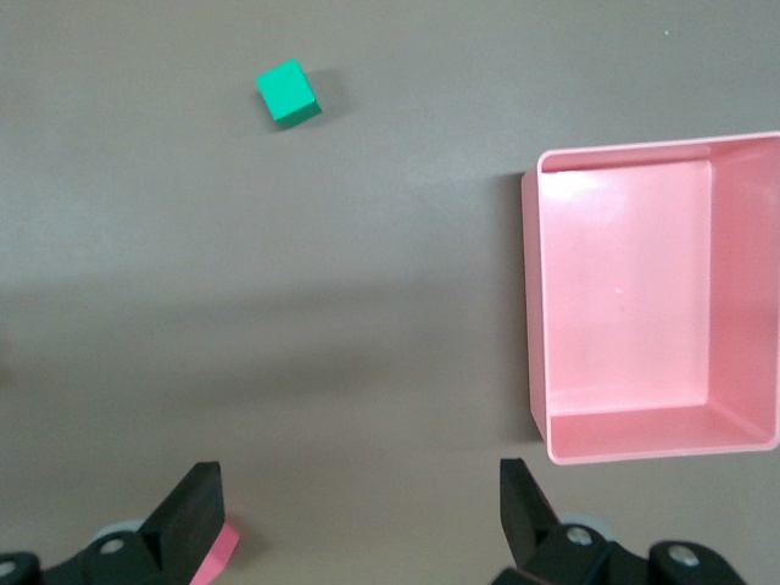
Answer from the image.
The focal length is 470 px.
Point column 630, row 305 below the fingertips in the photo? No.
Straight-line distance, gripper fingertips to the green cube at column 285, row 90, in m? About 0.447 m.
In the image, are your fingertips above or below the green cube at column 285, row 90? Below.
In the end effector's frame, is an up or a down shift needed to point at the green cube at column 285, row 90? Up.
